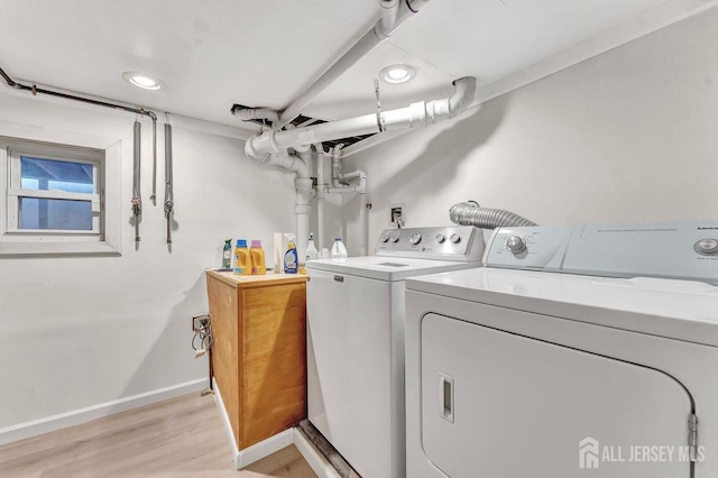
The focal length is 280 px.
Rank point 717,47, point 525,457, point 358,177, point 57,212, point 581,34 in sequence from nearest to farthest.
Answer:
point 525,457 < point 717,47 < point 581,34 < point 57,212 < point 358,177

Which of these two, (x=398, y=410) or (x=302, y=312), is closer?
(x=398, y=410)

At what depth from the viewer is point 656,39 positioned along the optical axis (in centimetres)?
122

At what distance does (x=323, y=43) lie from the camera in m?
1.43

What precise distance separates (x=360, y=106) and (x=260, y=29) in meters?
0.92

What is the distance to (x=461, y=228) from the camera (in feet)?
5.03

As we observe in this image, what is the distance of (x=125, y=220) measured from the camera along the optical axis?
2.08 metres

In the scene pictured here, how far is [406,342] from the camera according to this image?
3.37ft

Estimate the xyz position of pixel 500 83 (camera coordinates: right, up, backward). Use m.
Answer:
(0.86, 0.94, -1.73)

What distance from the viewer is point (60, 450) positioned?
1681mm

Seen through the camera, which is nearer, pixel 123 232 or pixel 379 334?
pixel 379 334

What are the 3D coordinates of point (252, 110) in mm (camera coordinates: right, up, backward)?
(-802, 972, -2154)

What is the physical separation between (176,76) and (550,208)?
2310mm

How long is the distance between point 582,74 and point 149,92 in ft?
8.50

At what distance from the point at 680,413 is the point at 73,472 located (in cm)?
250

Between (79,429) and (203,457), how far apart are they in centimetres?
99

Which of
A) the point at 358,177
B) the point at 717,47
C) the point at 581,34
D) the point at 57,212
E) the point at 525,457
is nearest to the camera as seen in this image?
the point at 525,457

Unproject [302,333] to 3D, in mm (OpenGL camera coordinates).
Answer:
(-340, -569, -1709)

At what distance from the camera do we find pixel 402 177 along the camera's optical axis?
94.0 inches

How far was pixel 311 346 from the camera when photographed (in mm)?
1603

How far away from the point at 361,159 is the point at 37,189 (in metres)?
2.38

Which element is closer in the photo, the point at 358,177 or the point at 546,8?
the point at 546,8

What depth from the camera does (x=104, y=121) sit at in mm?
2023
